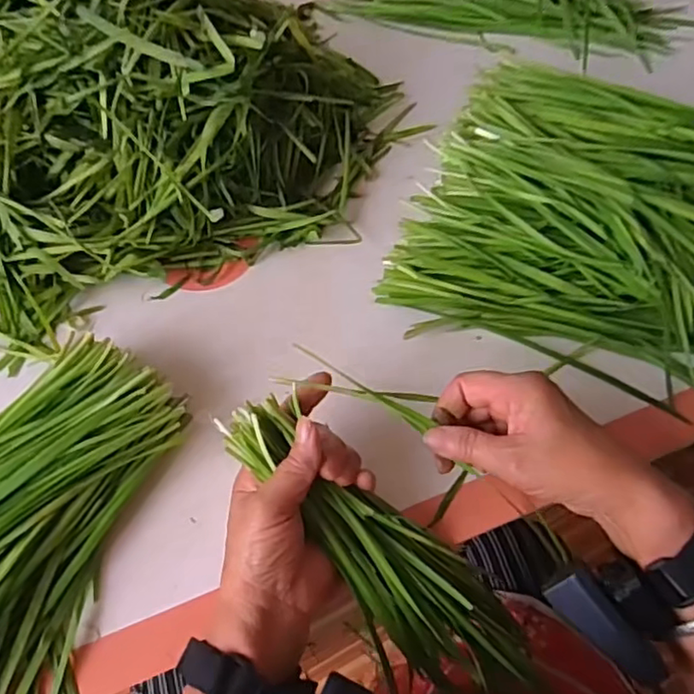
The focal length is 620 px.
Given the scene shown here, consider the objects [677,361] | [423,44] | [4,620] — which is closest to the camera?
[4,620]

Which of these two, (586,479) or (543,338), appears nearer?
(586,479)

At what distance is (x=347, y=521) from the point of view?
363mm

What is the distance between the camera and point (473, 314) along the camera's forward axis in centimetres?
48.5

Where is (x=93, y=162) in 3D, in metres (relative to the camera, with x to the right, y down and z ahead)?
(-0.199, -0.137, 0.493)

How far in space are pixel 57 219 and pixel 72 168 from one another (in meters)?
0.056

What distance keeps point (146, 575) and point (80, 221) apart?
0.280 metres

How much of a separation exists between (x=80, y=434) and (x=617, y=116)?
0.468 metres

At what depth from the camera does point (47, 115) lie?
475 millimetres

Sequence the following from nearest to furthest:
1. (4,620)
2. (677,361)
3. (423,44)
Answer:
(4,620)
(677,361)
(423,44)

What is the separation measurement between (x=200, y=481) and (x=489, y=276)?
259 millimetres

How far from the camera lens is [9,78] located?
1.589ft

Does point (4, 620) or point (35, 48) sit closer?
point (4, 620)

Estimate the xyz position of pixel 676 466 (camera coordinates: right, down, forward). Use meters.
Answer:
(0.649, 0.253, 1.267)

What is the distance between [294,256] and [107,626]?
1.032 feet

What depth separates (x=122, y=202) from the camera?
0.489 meters

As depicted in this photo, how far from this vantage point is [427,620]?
0.367m

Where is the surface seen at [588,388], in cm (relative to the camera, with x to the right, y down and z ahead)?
(17.3, 3.6, 46.6)

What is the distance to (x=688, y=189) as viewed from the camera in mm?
502

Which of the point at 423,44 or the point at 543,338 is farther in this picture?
the point at 423,44

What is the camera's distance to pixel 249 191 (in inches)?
20.29

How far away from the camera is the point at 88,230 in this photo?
1.601 ft

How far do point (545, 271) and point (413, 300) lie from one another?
0.097 metres
